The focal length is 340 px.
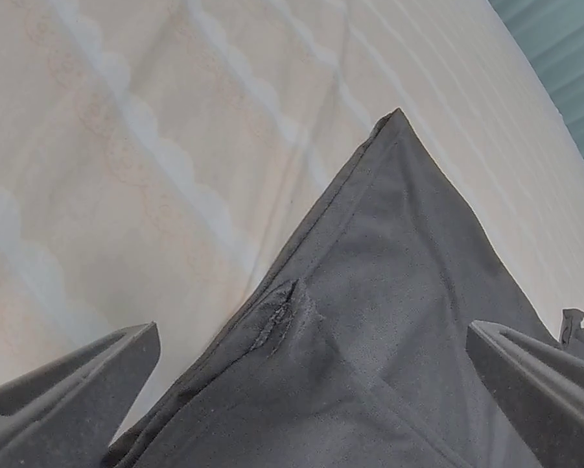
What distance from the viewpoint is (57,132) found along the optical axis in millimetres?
126

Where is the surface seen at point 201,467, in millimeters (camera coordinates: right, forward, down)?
(-37, 125, 95)

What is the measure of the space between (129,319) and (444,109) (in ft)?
1.185

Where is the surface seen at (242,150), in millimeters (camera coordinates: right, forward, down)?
(-28, 181, -45)

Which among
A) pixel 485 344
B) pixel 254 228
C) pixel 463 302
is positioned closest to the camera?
pixel 485 344

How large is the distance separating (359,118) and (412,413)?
20.9cm

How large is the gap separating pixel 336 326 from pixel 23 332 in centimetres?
14.3

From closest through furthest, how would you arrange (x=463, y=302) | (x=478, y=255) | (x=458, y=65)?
(x=463, y=302) < (x=478, y=255) < (x=458, y=65)

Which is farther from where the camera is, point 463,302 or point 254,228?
point 463,302

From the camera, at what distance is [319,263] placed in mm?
185

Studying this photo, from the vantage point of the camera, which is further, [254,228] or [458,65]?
[458,65]

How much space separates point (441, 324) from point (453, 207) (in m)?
0.105

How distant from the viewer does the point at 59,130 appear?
0.127 m

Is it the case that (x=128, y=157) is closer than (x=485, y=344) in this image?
No

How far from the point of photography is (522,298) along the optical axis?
321mm

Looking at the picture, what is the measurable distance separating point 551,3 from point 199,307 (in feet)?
5.467

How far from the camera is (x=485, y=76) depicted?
48.4 centimetres

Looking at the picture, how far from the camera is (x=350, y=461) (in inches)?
6.36

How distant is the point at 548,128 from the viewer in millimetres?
683

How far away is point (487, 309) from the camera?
276 mm

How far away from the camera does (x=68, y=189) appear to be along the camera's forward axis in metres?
0.127

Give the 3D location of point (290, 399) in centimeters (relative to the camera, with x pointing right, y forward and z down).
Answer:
(-0.2, 15.3, 7.7)

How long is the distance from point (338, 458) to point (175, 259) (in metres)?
0.126
